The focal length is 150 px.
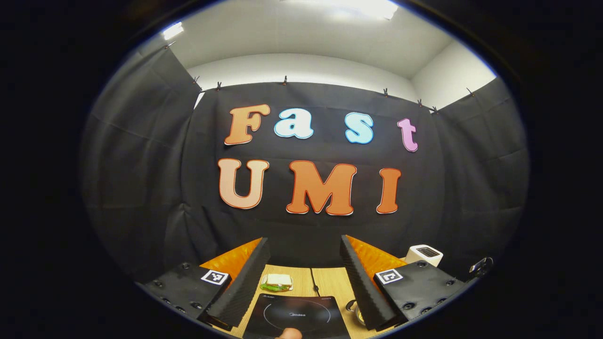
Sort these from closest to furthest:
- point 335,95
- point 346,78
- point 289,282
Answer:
point 289,282, point 335,95, point 346,78

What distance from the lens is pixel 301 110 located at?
2.950ft

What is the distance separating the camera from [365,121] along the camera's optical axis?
2.783 ft

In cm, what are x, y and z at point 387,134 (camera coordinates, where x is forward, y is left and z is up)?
(82.0, -55.4, 27.0)

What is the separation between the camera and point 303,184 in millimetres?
776

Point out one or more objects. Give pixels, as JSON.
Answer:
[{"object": "cooktop", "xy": [295, 315]}]

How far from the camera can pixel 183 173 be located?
2.397 ft

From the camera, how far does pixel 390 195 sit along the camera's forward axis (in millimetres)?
729

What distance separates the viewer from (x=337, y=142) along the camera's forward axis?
82.1cm

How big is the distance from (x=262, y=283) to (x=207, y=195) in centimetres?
65.8

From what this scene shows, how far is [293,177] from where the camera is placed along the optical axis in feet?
2.57

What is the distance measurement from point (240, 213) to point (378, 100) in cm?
128.1

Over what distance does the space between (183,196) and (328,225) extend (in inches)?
34.75

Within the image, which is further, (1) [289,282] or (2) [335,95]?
(2) [335,95]

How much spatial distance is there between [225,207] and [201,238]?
0.31 m

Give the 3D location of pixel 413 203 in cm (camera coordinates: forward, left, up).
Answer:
(69.9, -68.0, -21.7)

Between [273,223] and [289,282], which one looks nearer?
[289,282]

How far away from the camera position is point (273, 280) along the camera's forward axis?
489 millimetres
